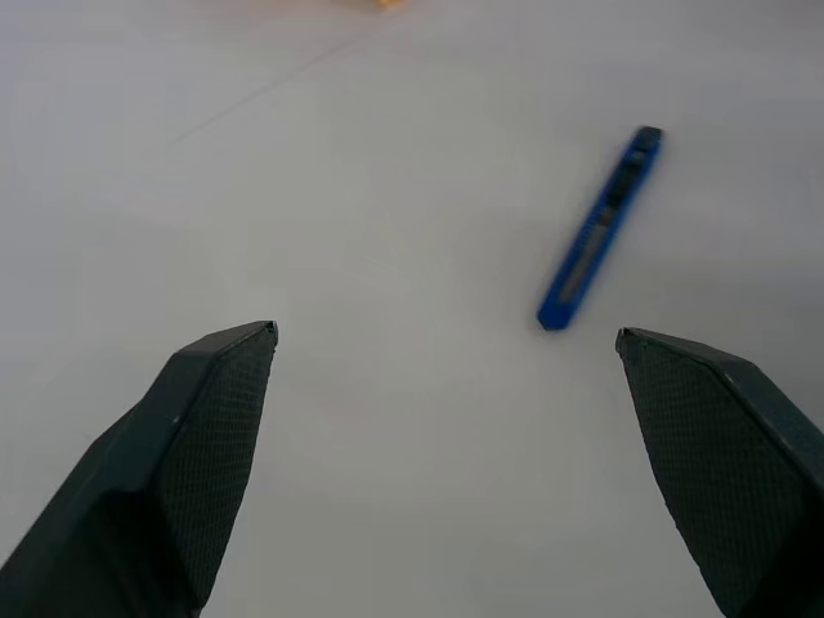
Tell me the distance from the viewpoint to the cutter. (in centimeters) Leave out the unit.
23.0

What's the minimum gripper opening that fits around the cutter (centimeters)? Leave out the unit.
1.5

